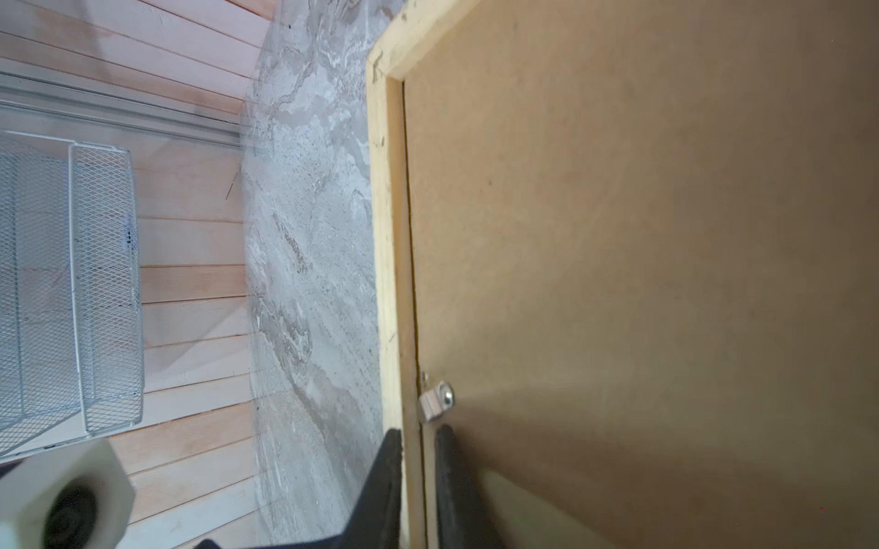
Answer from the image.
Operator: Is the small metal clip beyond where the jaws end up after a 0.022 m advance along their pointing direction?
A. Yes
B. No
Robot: B.
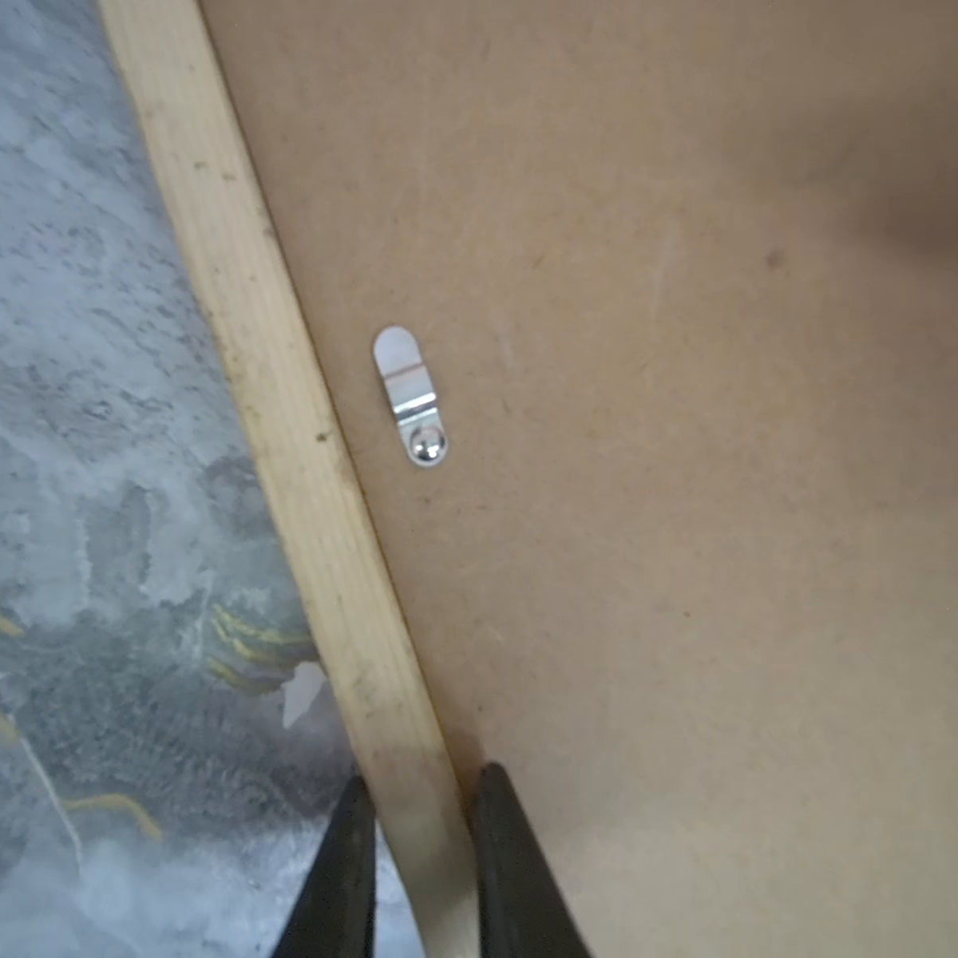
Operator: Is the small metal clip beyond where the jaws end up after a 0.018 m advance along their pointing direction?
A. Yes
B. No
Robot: A.
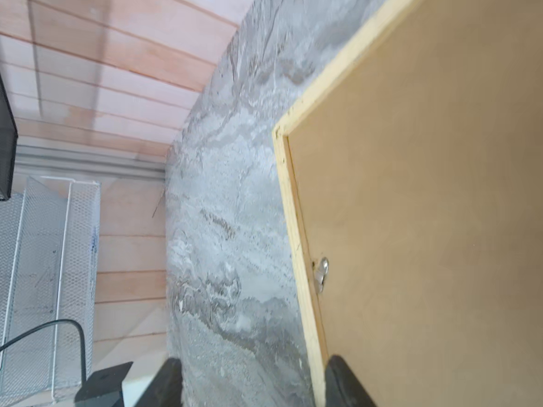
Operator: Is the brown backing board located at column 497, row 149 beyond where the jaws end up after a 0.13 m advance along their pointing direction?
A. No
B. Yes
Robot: A.
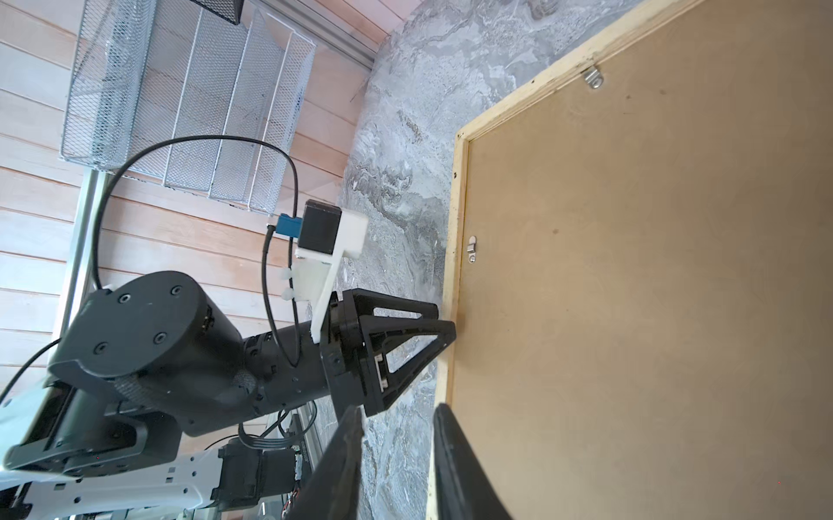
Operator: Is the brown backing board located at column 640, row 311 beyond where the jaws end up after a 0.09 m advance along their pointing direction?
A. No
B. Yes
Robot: A.
